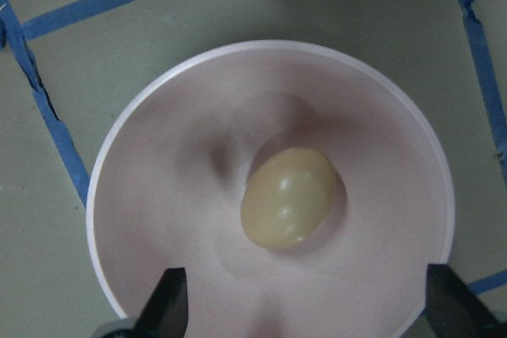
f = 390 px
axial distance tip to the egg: 0.031 metres.
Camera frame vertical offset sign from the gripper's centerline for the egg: Up.
